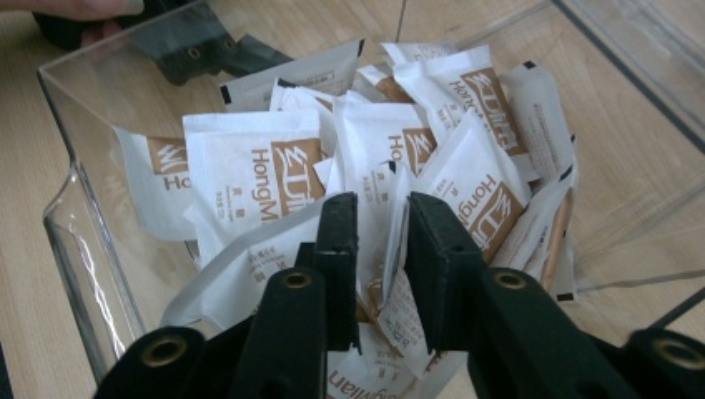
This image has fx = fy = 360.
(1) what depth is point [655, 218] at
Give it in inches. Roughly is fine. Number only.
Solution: 8
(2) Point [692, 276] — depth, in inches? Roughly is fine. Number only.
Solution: 7
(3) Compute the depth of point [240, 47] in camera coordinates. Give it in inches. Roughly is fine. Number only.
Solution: 7
